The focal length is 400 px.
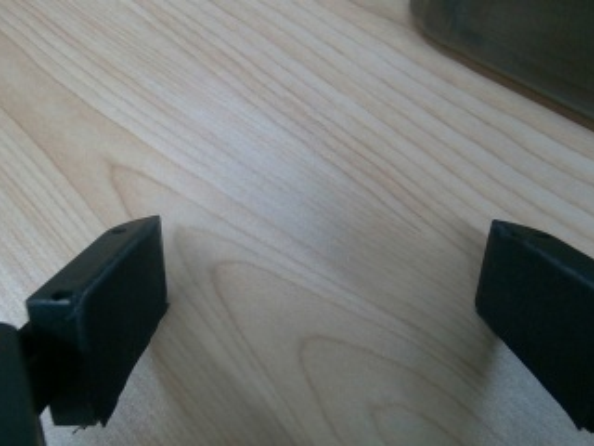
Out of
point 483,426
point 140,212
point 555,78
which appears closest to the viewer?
point 483,426

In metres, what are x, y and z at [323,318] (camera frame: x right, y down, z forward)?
(0.007, 0.024, 0.100)

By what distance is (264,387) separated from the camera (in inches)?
3.62

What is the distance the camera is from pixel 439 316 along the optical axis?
0.332 ft

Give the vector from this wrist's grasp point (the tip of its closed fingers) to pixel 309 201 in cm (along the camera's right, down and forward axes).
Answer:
(-0.1, -1.3, 0.3)

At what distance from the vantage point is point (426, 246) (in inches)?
4.33

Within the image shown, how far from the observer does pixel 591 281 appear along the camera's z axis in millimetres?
65

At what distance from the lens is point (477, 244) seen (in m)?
0.111

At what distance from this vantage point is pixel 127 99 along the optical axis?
131 millimetres

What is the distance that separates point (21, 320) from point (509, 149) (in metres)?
0.145

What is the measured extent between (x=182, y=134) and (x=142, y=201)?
0.026 m

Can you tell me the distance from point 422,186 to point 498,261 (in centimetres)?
3.9

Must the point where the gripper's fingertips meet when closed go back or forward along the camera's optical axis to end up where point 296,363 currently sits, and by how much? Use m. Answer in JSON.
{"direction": "back", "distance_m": 0.018}

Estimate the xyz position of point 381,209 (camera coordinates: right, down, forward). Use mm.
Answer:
(24, -4, 115)

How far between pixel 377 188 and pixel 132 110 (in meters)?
0.082

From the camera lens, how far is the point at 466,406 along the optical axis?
0.092m

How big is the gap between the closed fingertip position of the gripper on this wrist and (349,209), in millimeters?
15

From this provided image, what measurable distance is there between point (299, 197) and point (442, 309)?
4.8cm

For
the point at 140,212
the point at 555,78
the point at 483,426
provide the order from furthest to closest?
1. the point at 555,78
2. the point at 140,212
3. the point at 483,426

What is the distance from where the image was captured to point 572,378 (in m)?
0.067

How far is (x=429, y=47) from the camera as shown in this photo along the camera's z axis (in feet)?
0.484

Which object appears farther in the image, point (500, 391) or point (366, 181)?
point (366, 181)

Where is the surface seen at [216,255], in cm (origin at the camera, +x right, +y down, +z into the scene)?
(-2.2, 0.9, 10.7)

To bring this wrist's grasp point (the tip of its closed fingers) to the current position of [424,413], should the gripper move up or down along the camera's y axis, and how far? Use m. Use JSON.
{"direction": "down", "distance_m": 0.036}

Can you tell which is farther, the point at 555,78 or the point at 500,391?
the point at 555,78

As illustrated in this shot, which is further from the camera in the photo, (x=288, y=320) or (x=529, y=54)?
(x=529, y=54)
